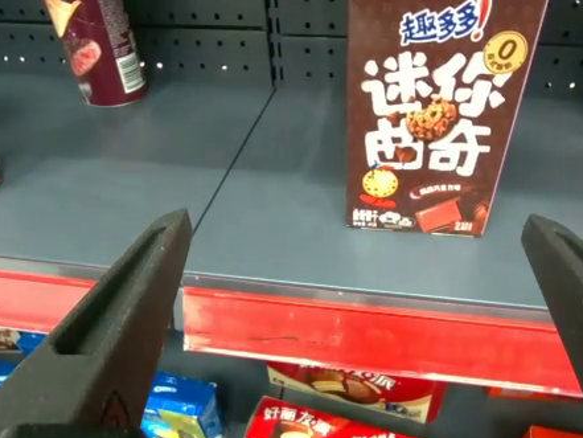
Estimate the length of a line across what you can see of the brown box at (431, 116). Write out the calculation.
Actual span ≈ 8.3 cm
Endpoints: (347, 116), (514, 117)
Apparent span = √((514 - 347)² + (117 - 116)²) = 167 px
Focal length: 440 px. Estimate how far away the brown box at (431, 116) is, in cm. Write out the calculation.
Depth = focal length × actual span / apparent span = 440 × 8.3 / 167 = 21.9 cm
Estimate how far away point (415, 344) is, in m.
0.236
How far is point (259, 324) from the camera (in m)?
0.247
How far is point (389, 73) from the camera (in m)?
0.209
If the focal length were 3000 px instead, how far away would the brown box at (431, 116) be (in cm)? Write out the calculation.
Depth = focal length × actual span / apparent span = 3000 × 8.3 / 167 = 149.1 cm
